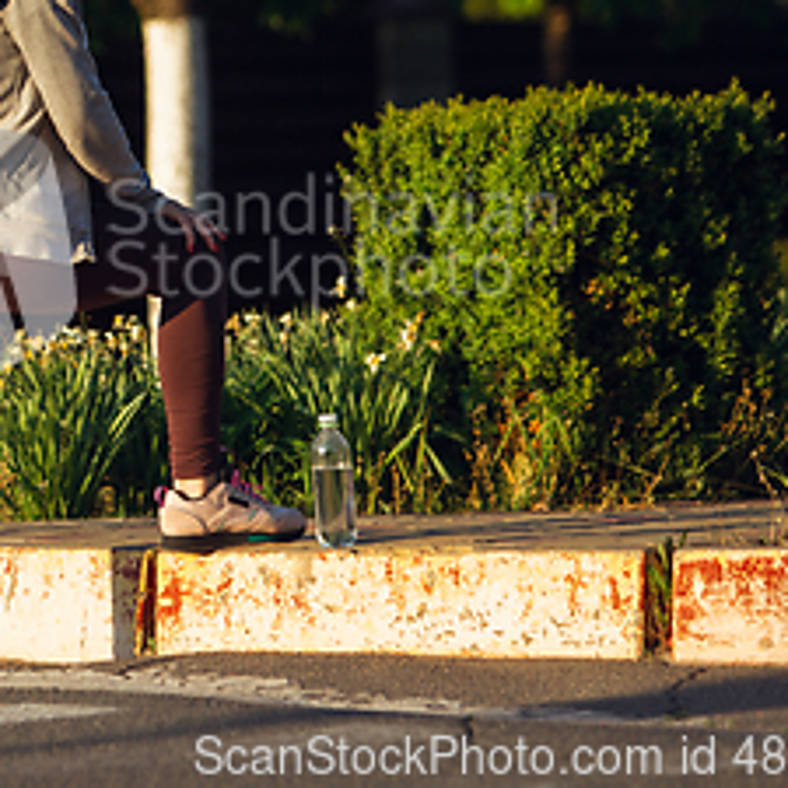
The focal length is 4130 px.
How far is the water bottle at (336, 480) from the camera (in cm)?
1021.9
